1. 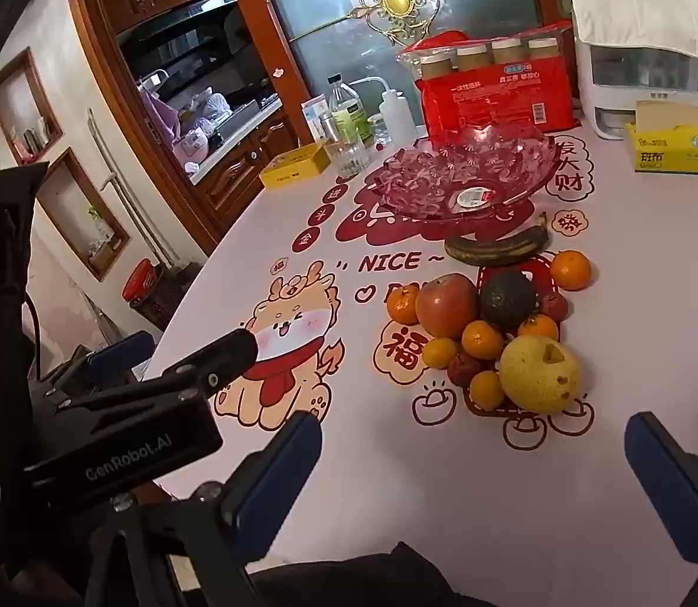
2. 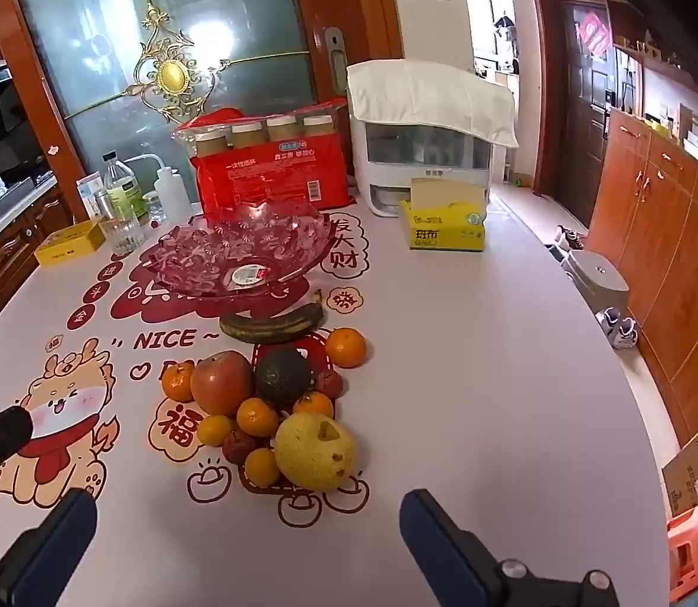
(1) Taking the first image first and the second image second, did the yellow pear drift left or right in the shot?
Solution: left
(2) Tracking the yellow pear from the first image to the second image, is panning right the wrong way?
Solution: yes
